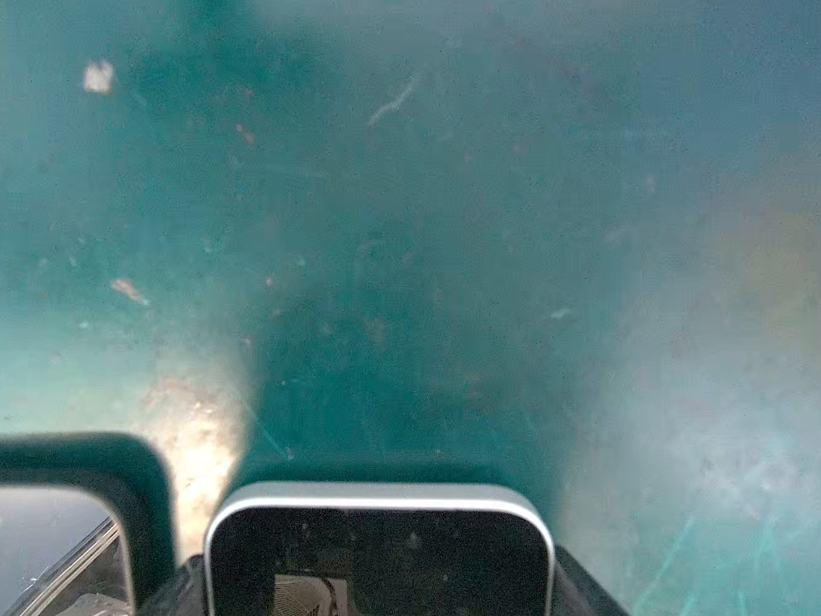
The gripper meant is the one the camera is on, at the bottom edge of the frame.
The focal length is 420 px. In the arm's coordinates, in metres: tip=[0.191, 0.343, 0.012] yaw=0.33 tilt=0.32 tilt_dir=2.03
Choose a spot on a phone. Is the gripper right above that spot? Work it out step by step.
Phone: pixel (378, 590)
Spot straight below the gripper: (362, 574)
Error right in the picture: about 0.004 m
Error up in the picture: about 0.003 m
Picture right, in the arm's axes = (cos(yaw), sin(yaw)) = (cos(0.33), sin(0.33)) = (0.946, 0.324)
Picture up, in the arm's axes = (-sin(yaw), cos(yaw)) = (-0.324, 0.946)
Move = error right * picture right + error up * picture up = 0.004 * (0.946, 0.324) + 0.003 * (-0.324, 0.946) = (0.003, 0.004) m
Goal = tip + move = (0.191, 0.343) + (0.003, 0.004) = (0.194, 0.347) m
Distance to move = sqrt(0.003^2 + 0.004^2) = 0.005 m
Lined up (within 0.02 m)? 0.005 < 0.02, so yes
